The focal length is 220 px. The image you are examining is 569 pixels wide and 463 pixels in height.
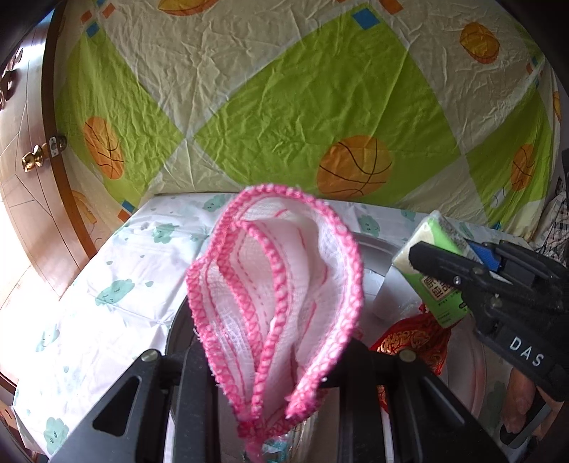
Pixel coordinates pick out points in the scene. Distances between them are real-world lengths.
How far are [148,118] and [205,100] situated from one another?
0.126 m

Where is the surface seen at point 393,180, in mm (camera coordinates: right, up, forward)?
(234, 128, 385)

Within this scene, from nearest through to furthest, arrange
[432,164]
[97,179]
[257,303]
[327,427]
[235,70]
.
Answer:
[257,303]
[327,427]
[235,70]
[432,164]
[97,179]

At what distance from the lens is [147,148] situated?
359mm

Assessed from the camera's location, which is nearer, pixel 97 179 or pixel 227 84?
pixel 227 84

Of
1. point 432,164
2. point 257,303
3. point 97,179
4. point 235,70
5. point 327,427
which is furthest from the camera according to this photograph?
point 97,179

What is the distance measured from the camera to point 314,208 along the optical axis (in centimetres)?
6.4

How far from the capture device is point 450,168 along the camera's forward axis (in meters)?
0.343

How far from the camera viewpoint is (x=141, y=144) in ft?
1.155

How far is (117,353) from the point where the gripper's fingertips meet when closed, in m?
0.198

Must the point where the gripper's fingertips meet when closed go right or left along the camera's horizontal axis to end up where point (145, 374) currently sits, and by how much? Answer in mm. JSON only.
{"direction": "left", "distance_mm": 44}

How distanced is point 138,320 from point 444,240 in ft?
0.977

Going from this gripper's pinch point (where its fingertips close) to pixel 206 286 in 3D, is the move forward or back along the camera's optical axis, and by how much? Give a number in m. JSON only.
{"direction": "back", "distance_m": 0.064}

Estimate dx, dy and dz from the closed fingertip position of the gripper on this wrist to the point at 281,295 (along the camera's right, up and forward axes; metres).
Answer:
(0.001, 0.020, -0.072)

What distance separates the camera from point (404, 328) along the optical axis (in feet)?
0.498

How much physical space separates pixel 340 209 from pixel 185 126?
1.112 ft

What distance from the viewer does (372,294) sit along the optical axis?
0.775ft

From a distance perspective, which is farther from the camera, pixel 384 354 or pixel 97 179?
pixel 97 179

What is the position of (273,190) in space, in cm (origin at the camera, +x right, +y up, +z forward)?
(-0.1, 1.6, 6.5)

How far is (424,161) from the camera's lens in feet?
1.117

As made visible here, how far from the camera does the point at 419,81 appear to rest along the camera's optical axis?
237 mm

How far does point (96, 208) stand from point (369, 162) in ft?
2.457

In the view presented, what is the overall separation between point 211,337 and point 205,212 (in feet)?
1.219

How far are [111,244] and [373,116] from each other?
0.514 m

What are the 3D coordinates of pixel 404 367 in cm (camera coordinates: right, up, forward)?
(4.5, -4.4, 5.9)

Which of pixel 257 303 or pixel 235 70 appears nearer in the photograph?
pixel 257 303

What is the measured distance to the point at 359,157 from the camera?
0.353 m
